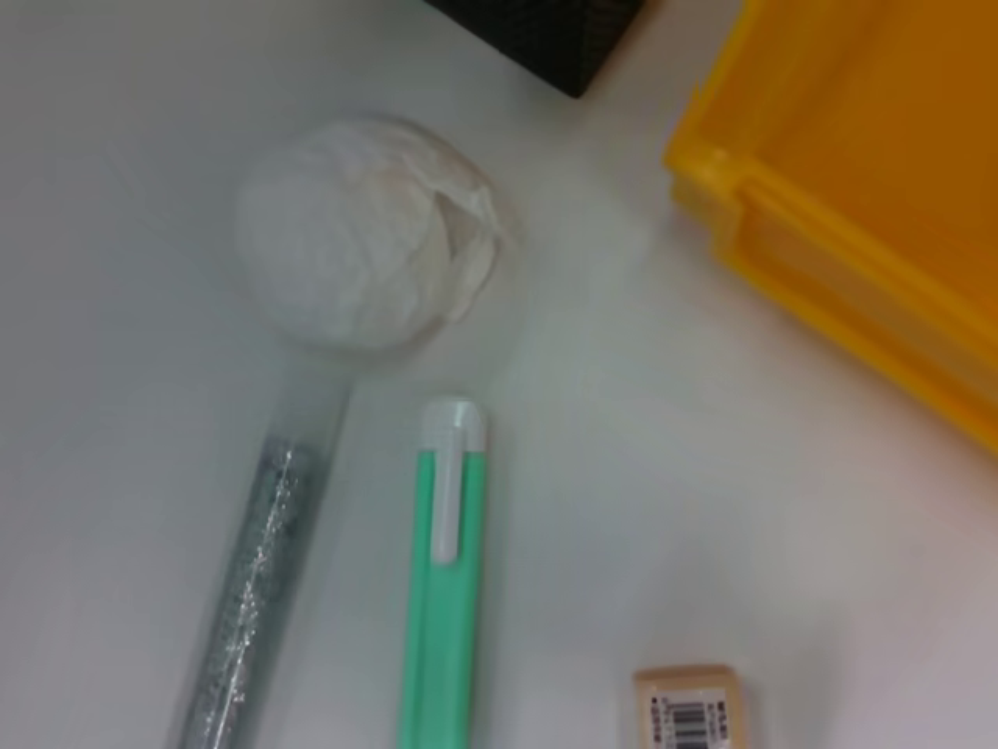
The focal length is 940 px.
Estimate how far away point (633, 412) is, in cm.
22.3
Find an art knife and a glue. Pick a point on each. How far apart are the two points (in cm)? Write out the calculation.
Art knife: at (443, 624), depth ≈ 21.0 cm
Glue: at (442, 578), depth ≈ 21.1 cm
Difference in the image plane ≈ 1.0 cm
Depth difference = 21.1 − 21.0 = 0.1 cm
Straight-line distance = √(difference in the image plane² + depth difference²) = √(1.0² + 0.1²) = 1.0 cm
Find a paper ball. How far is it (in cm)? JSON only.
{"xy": [367, 234], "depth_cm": 20.6}
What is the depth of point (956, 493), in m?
0.218
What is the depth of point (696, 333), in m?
0.225
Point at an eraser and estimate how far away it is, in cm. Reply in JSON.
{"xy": [688, 709], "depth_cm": 20.4}
